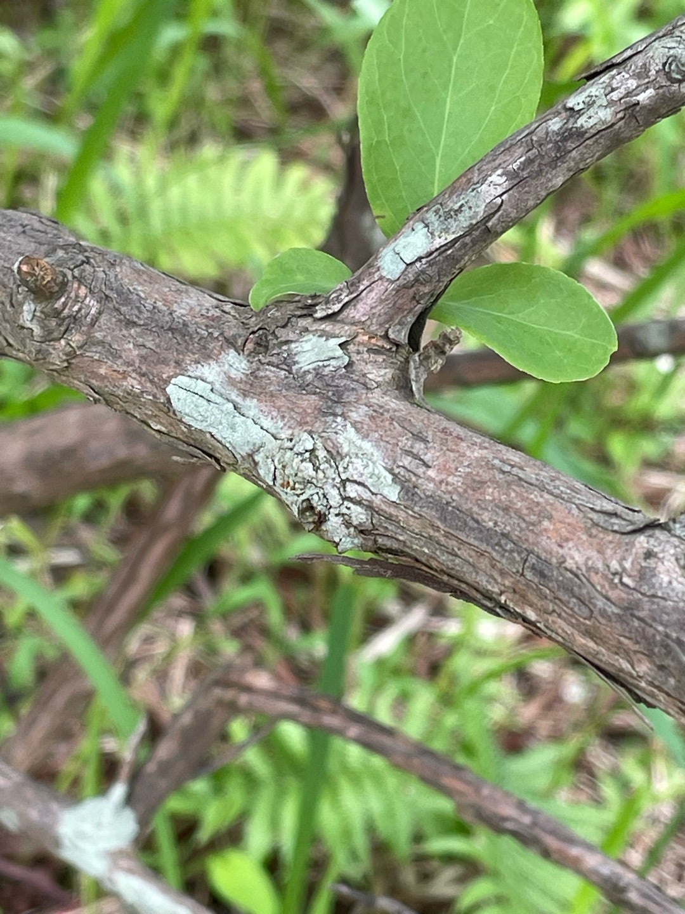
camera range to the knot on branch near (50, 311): 173mm
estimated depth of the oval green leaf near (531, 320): 172mm
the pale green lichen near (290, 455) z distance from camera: 162mm
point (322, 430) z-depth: 161mm
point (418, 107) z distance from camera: 172mm
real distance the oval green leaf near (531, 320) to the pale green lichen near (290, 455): 38mm
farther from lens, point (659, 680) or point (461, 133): Point (461, 133)
